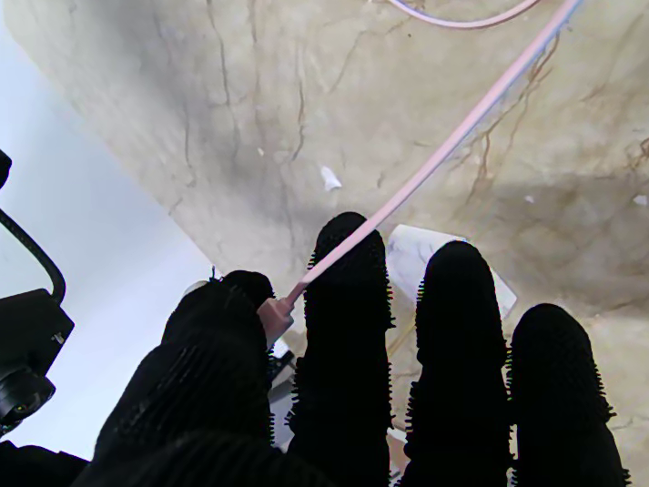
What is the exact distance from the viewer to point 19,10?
1.834ft

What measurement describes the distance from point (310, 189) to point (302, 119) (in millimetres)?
71

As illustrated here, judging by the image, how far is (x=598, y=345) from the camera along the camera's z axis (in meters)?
0.28

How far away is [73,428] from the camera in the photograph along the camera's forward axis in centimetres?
137.0

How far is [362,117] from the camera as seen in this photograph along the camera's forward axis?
0.29 m

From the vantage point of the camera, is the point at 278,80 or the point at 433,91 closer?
the point at 433,91

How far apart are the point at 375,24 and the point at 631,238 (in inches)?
5.93

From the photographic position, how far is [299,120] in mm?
334

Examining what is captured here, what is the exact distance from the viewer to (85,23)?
1.510 feet

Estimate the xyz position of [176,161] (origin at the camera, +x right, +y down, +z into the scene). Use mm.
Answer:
(-163, -90, 557)

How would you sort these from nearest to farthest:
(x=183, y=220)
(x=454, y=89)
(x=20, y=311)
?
1. (x=20, y=311)
2. (x=454, y=89)
3. (x=183, y=220)

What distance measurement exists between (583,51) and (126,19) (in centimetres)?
35.0

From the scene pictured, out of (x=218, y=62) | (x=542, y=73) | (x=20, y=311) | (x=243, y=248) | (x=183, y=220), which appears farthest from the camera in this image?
(x=183, y=220)

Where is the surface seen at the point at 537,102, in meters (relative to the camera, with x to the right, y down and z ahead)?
(0.088, -0.058, 0.205)

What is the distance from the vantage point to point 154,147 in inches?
22.44

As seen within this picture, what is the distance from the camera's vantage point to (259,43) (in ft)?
1.00

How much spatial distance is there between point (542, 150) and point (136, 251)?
1395mm

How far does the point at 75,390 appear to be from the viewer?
1.38 metres

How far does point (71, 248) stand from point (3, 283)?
0.614 feet

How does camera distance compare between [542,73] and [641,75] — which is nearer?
[641,75]

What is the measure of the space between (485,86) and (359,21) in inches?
2.73

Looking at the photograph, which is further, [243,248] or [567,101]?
[243,248]

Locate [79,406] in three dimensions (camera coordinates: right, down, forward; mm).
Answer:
(-684, 456, 1379)
